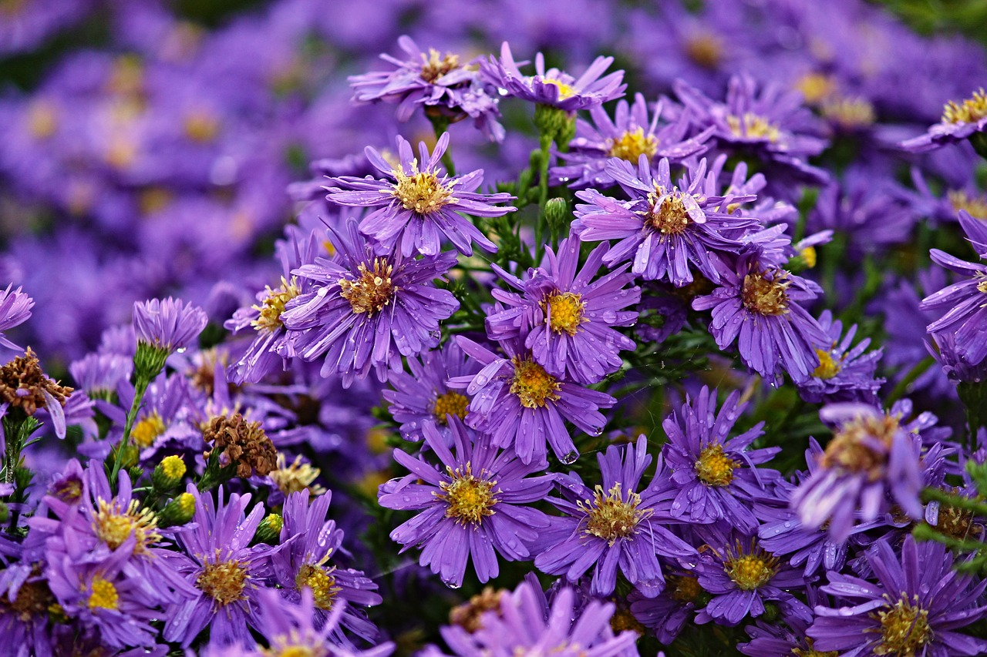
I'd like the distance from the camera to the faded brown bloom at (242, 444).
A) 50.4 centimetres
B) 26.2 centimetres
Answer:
B)
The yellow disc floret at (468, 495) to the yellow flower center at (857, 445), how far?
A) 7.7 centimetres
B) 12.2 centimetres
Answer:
A)
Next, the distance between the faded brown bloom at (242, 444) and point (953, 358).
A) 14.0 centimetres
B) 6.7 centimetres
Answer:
A)
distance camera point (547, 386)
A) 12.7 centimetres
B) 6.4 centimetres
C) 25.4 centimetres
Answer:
C)
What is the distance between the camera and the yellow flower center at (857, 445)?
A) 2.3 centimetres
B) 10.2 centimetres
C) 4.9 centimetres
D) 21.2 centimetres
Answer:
D)
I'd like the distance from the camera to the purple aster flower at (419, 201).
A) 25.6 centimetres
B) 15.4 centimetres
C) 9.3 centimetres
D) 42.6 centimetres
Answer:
A)
